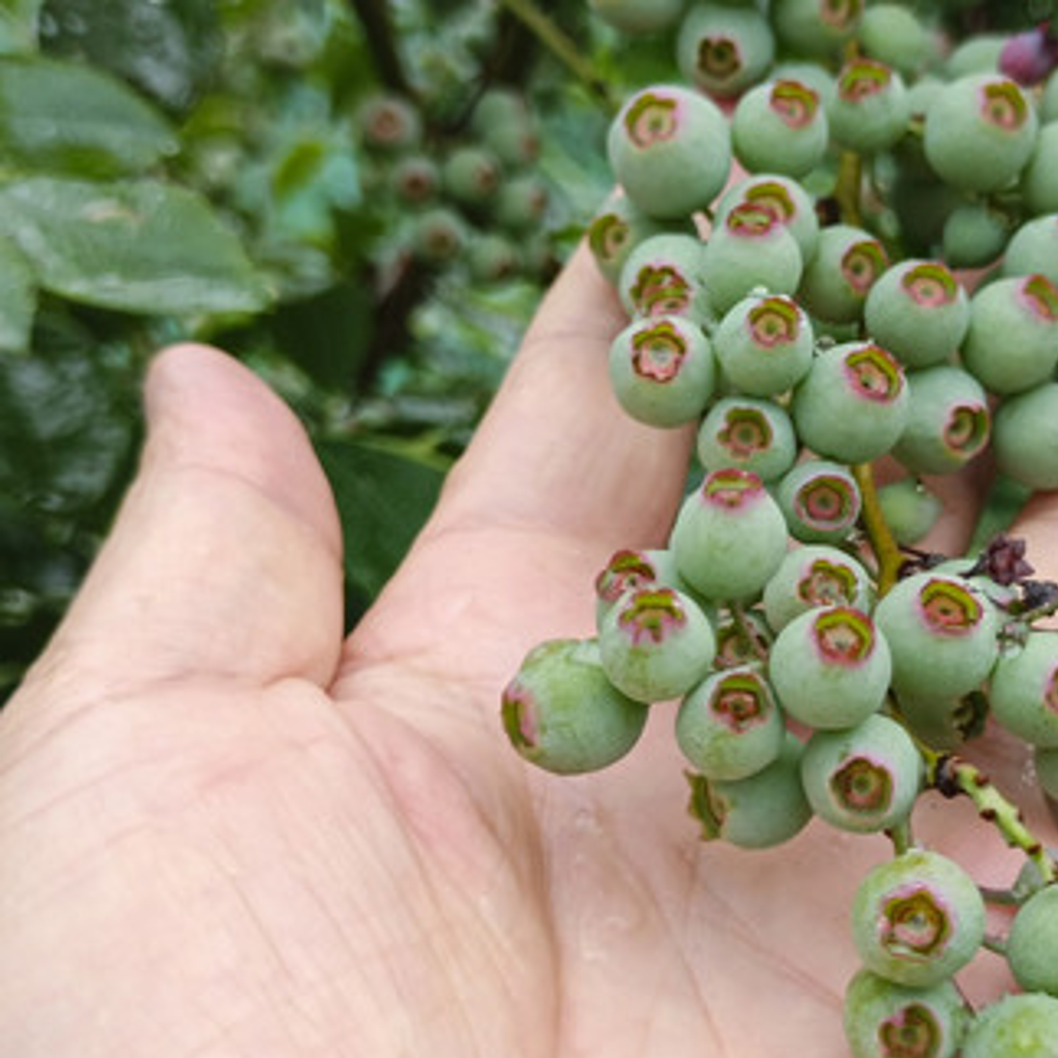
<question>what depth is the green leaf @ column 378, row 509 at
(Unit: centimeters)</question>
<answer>31.1 cm</answer>
